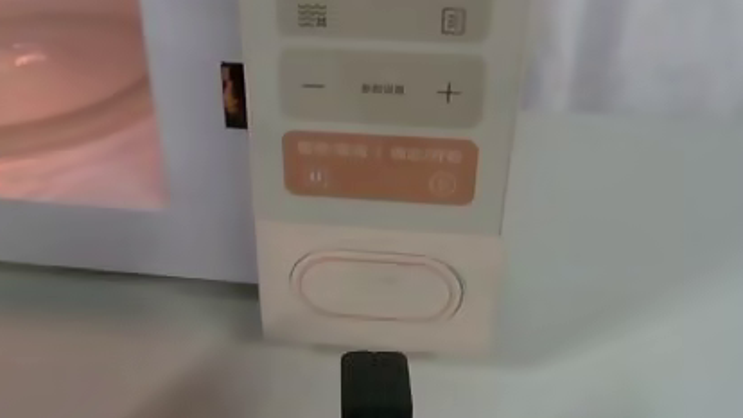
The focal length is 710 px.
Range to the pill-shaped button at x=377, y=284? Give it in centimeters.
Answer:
I'd estimate 23.7 centimeters.
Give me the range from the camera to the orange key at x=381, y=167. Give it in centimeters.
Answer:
About 21.6 centimeters from the camera.
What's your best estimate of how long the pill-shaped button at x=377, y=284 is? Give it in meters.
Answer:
It's about 0.057 meters long.
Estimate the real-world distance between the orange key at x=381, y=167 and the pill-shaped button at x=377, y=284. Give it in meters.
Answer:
Roughly 0.046 meters in a straight line.
